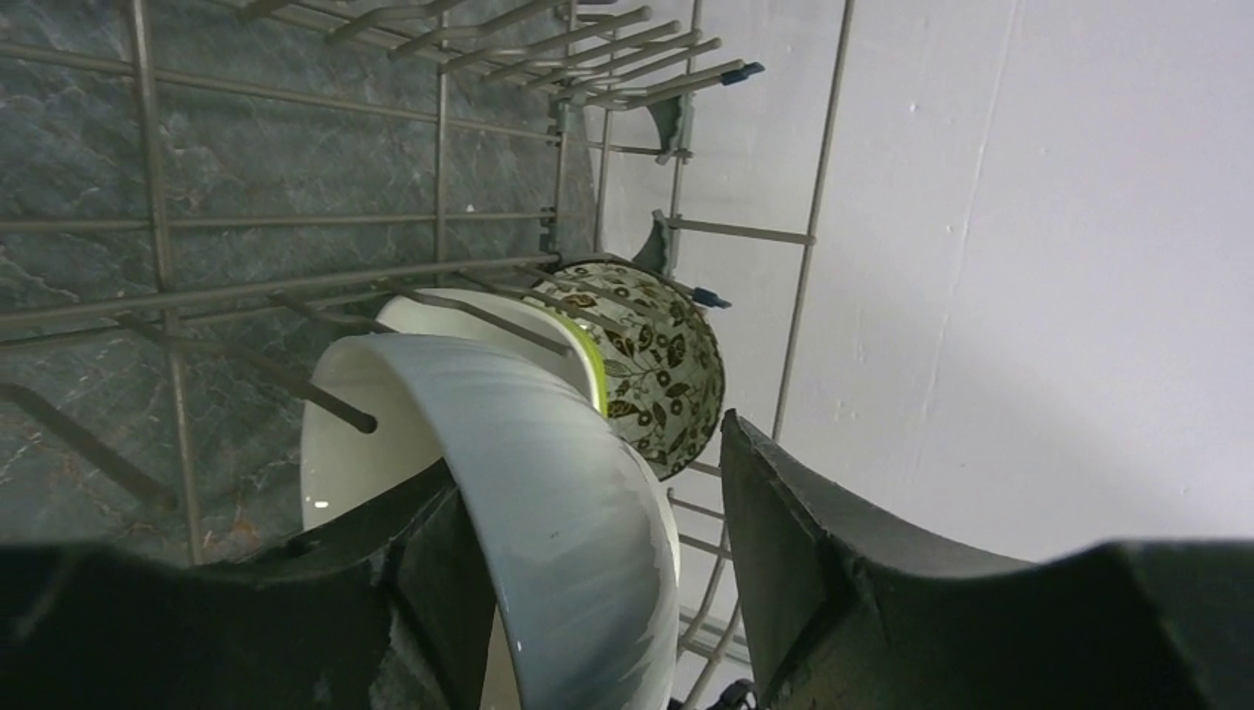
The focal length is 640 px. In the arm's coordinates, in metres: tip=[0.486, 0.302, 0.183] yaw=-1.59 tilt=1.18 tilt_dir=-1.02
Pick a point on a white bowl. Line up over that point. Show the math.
White bowl: pixel (555, 484)
Going straight down, the gripper lands at: (184, 330)
Gap right in the picture ≈ -0.034 m, ignoring height (the point only appears right of the landing spot because of the viewpoint)
Gap up in the picture ≈ 0.006 m, ignoring height (the point only appears below the landing spot because of the viewpoint)
Picture right, in the arm's axes = (cos(yaw), sin(yaw)) = (cos(-1.59), sin(-1.59)) = (-0.019, -1.000)
Picture up, in the arm's axes = (-sin(yaw), cos(yaw)) = (1.000, -0.019)
Move = gap right × picture right + gap up × picture up = -0.034 × (-0.019, -1.000) + 0.006 × (1.000, -0.019) = (0.007, 0.034) m
Target = tip + move = (0.486, 0.302) + (0.007, 0.034) = (0.493, 0.336) m
Distance to move = √(0.007² + 0.034²) = 0.035 m
Already lined up (within 0.02 m)? 0.035 ≥ 0.02, so no
